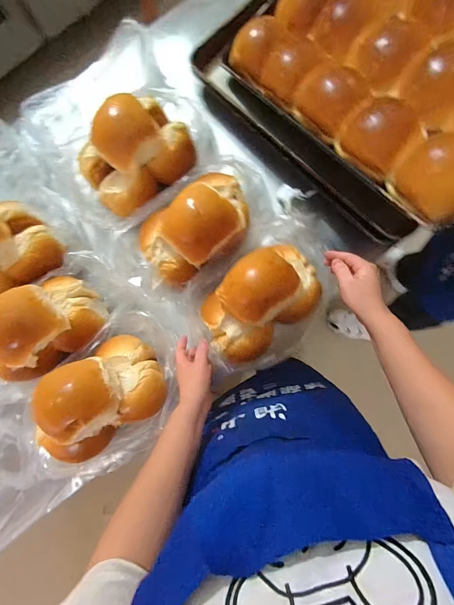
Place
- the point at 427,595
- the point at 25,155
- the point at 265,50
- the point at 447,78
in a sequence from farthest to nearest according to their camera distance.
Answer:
the point at 25,155
the point at 265,50
the point at 447,78
the point at 427,595

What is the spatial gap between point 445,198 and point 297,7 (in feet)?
1.655

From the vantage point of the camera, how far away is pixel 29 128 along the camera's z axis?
2.275 ft

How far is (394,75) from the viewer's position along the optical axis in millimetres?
528

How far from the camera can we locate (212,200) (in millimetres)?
509

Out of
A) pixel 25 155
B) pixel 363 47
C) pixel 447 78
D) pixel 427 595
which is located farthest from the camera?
pixel 25 155

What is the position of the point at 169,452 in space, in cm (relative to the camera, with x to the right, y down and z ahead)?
(-8.2, 21.3, 43.4)

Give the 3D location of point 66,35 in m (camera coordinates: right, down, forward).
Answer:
(-0.770, -1.281, 1.461)

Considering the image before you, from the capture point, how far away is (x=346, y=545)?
7.65 inches

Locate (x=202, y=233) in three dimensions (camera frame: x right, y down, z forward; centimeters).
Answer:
(-4.3, -11.8, 52.3)

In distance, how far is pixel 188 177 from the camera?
1.974ft

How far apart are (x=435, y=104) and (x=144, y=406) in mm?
689

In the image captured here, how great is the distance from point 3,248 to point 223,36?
2.096 feet

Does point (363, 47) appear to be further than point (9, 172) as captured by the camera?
No

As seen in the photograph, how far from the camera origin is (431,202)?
44.2 centimetres

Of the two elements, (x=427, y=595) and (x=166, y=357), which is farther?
(x=166, y=357)

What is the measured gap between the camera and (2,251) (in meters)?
0.588

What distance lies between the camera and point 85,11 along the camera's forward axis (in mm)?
1473

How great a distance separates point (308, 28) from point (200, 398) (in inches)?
28.68

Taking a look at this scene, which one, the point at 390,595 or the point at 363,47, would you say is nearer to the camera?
the point at 390,595

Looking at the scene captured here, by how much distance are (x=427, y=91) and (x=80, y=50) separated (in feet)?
5.772

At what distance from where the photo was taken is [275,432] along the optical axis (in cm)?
42.7

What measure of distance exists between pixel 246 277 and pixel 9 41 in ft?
6.384
